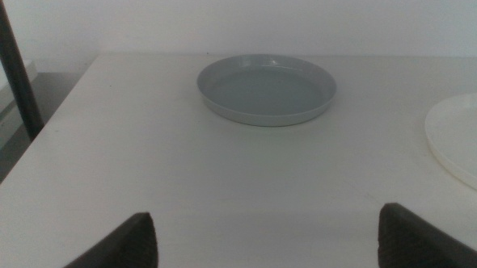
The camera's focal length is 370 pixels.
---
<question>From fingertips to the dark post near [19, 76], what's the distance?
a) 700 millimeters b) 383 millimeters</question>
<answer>b) 383 millimeters</answer>
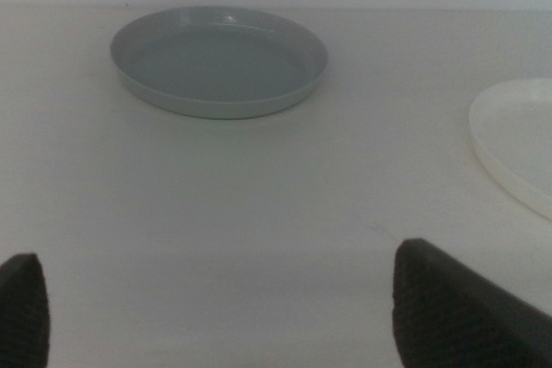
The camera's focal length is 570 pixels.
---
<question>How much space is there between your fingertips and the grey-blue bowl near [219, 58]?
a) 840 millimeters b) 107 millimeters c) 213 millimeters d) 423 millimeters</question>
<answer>d) 423 millimeters</answer>
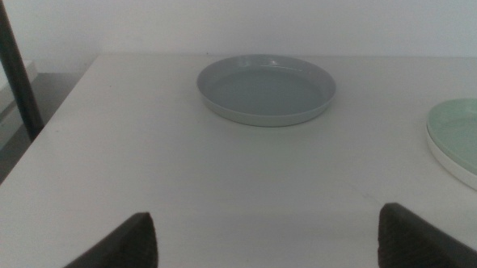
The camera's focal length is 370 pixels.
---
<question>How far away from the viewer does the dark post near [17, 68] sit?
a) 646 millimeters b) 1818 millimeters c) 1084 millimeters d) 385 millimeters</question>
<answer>d) 385 millimeters</answer>
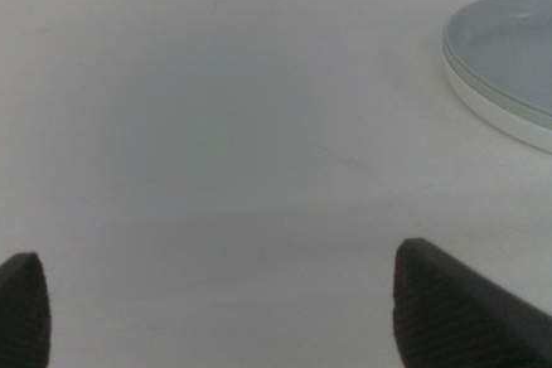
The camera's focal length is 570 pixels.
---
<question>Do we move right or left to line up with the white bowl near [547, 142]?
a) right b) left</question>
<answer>a) right</answer>
